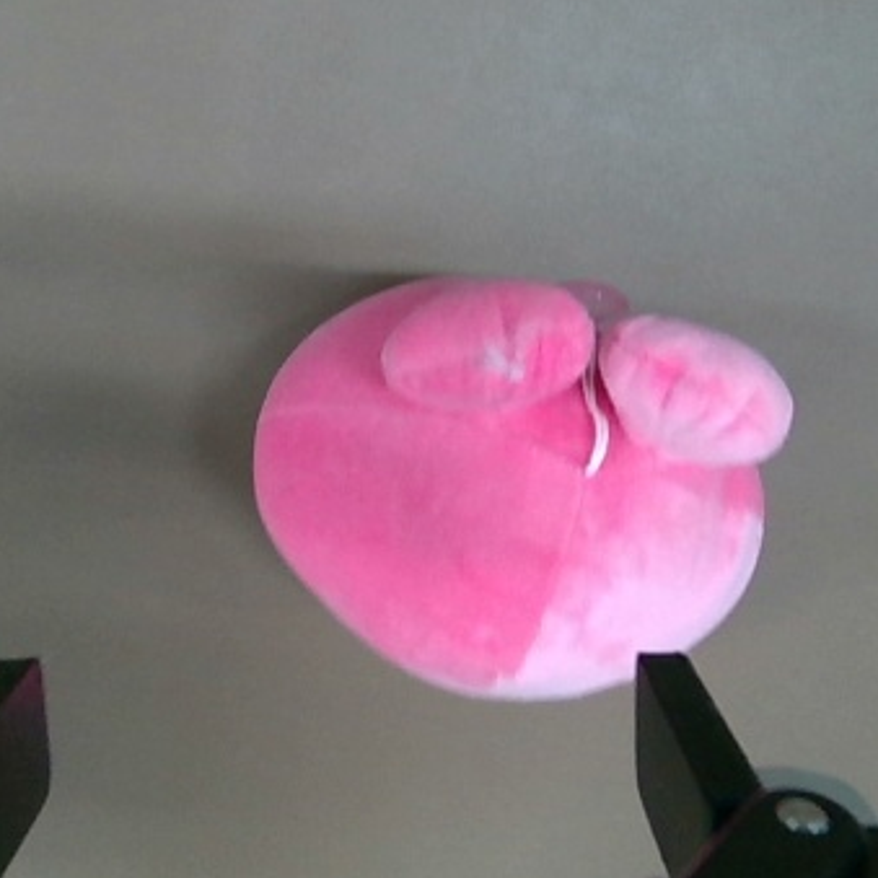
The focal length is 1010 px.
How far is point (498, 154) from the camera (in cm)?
42.2
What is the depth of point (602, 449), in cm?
29.1
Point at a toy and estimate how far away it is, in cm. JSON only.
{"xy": [508, 480], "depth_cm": 29.5}
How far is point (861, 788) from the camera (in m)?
0.466
